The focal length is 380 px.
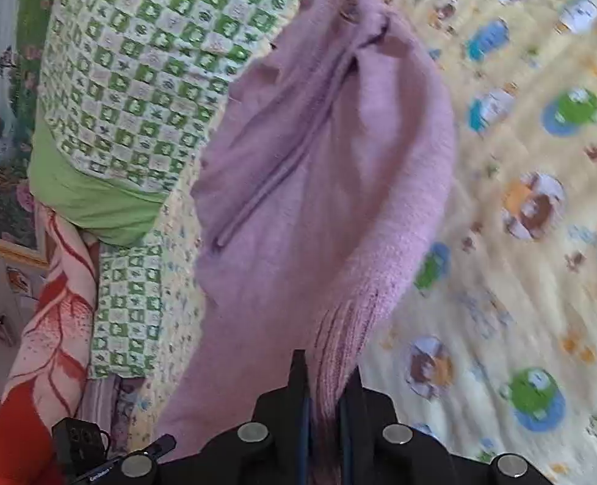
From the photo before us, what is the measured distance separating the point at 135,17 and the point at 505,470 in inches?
28.59

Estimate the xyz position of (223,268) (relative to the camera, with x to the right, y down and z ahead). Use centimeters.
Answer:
(-9.5, 3.2, 47.1)

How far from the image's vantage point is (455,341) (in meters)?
0.157

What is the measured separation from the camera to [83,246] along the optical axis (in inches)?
35.10

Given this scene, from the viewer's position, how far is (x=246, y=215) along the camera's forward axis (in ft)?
1.521

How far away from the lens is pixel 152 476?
62 millimetres

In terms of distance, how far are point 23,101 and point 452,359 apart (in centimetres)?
122.8

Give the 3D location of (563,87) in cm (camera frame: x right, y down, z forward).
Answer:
(11.9, -7.4, 13.0)

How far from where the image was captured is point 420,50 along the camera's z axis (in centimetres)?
23.7

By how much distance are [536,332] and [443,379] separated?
53 mm

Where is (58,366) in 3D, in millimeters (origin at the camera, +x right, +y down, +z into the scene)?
(-570, 279, 718)

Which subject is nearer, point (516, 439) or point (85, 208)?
point (516, 439)

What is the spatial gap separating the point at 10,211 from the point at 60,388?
95.1 centimetres

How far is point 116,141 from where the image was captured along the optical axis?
721 millimetres

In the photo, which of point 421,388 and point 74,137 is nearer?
point 421,388

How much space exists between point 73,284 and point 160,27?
64.3 centimetres

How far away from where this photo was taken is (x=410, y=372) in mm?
176

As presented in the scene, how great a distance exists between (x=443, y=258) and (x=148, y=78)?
65.7cm

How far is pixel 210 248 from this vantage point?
52.9 centimetres

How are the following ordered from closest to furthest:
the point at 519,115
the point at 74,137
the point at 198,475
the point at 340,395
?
1. the point at 198,475
2. the point at 340,395
3. the point at 519,115
4. the point at 74,137

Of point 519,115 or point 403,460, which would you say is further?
point 519,115

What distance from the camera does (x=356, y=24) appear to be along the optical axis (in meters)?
0.307

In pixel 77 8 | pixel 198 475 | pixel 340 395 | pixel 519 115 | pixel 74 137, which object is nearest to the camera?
pixel 198 475
